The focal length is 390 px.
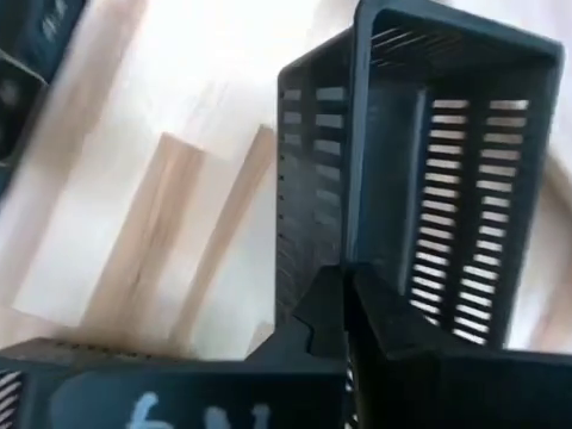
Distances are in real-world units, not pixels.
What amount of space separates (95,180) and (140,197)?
2.3cm

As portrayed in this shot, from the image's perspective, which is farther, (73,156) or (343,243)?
(73,156)

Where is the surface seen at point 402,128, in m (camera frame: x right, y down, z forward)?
(0.052, -0.038, 0.170)

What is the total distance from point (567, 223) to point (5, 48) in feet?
1.074

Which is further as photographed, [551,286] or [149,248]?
[551,286]

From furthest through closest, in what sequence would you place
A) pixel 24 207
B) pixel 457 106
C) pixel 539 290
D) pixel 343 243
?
pixel 539 290 > pixel 24 207 > pixel 457 106 > pixel 343 243

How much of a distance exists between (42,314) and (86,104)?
11.0 centimetres

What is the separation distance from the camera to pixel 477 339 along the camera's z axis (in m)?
0.154

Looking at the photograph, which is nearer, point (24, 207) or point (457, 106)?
point (457, 106)

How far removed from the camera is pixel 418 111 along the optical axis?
6.73 inches

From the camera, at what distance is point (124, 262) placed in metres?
0.204

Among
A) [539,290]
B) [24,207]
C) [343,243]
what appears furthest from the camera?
[539,290]

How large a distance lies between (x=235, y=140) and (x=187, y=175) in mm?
32

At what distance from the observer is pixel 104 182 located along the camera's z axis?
19.8cm

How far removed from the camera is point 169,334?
21.1 cm

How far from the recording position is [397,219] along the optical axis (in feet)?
0.572

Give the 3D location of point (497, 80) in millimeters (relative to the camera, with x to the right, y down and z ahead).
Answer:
(79, -50, 142)

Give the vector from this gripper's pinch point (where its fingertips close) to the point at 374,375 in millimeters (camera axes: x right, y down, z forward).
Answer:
(3, 10, -40)

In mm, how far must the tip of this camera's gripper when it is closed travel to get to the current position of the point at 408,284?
83

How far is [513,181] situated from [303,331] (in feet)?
0.375

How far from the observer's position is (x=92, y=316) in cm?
20.4

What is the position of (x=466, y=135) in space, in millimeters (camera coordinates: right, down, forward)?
(74, -32, 155)

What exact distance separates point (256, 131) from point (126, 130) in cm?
6.6

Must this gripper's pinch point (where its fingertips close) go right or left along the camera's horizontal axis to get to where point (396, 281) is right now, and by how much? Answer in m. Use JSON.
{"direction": "right", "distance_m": 0.038}

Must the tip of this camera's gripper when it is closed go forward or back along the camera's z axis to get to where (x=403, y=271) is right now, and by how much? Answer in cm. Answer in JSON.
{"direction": "forward", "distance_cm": 6.9}

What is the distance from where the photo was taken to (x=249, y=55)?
204 millimetres

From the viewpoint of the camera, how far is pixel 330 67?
0.112 meters
